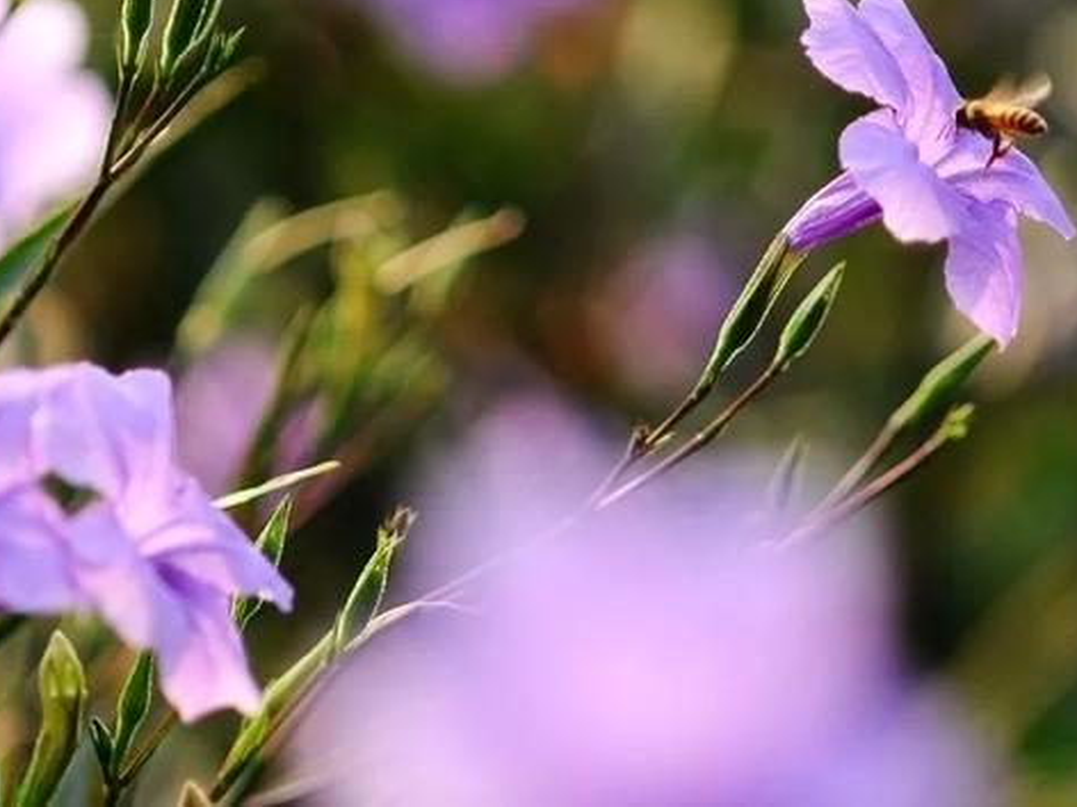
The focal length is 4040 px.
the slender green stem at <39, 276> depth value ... 18 in
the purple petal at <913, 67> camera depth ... 18 in
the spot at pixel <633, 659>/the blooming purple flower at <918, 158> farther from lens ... The blooming purple flower at <918, 158>
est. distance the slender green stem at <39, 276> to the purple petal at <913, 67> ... 4 in
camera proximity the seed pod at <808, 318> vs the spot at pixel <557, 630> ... The spot at pixel <557, 630>
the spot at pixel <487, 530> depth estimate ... 17 in
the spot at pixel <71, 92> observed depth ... 23 in
